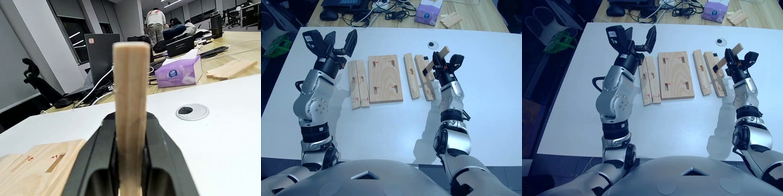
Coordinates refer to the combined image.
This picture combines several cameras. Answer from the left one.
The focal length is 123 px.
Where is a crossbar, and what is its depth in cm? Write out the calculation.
Position in the image: (130, 102)
Opposite edges: (115, 118), (146, 118)
Apparent span = 146 − 115 = 31 px
True span ≈ 1.5 cm
Depth = focal length × true span ÷ apparent span = 123 × 1.5 ÷ 31 = 6.0 cm
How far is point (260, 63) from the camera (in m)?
0.339
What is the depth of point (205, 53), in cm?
61.0
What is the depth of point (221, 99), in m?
0.241
